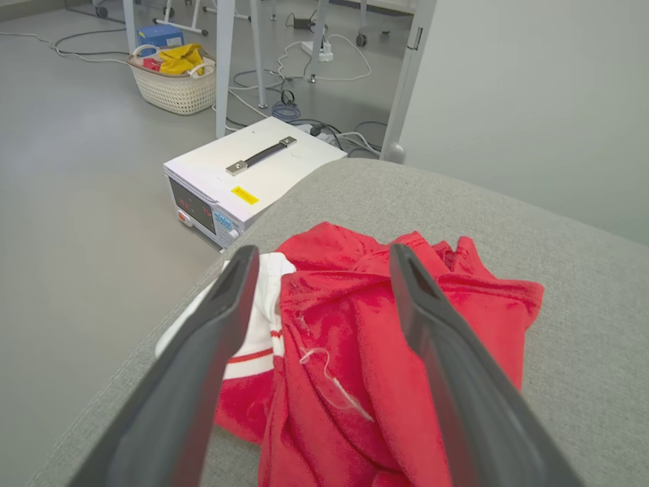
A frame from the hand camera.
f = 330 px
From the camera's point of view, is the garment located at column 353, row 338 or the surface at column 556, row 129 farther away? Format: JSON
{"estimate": "surface at column 556, row 129"}

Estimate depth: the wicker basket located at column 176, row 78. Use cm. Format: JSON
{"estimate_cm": 103.7}

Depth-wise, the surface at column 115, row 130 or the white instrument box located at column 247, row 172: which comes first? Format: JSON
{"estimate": "white instrument box located at column 247, row 172"}

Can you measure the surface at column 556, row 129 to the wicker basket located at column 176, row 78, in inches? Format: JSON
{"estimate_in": 41.6}

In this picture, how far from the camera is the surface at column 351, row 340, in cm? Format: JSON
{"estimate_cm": 16.5}

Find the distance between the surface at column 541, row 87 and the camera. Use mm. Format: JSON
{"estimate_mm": 492}

